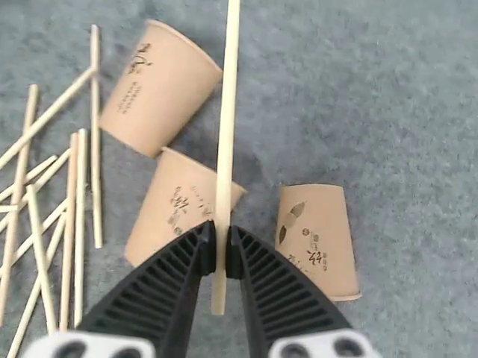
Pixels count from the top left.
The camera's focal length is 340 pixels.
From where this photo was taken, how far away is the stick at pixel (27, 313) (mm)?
275
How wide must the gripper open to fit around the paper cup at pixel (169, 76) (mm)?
59
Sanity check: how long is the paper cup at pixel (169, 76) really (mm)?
86
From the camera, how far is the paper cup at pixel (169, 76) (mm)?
240
